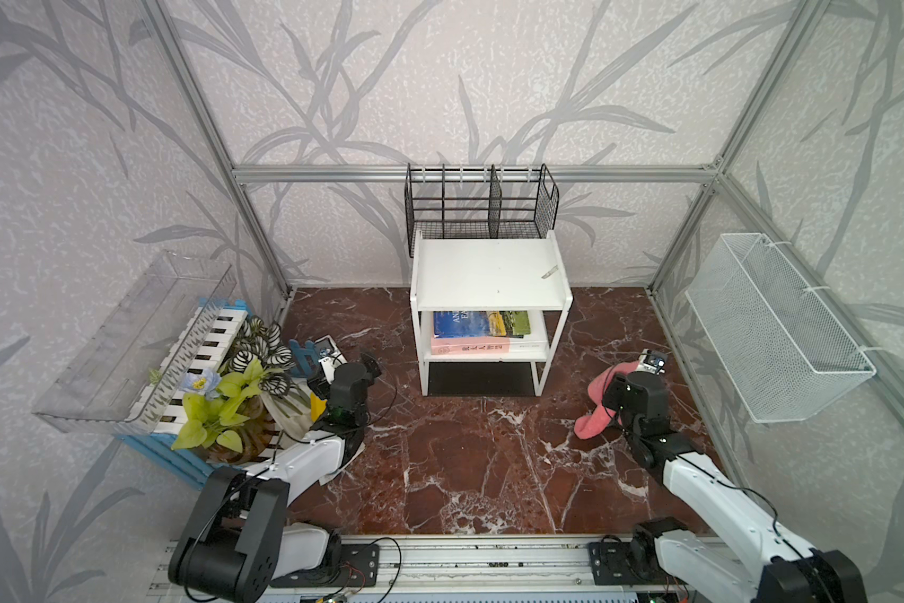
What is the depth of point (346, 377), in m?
0.676
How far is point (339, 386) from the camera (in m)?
0.661
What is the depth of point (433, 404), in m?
0.979
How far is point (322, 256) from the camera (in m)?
1.187
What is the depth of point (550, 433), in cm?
92.8
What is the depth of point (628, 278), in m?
1.267
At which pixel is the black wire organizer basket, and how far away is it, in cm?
(510, 198), 105.3 cm
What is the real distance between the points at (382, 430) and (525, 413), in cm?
35.0
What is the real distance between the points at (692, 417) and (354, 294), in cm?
98.7
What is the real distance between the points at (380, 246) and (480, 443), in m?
0.632
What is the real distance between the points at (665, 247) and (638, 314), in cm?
21.7
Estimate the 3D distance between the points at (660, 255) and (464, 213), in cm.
61.9
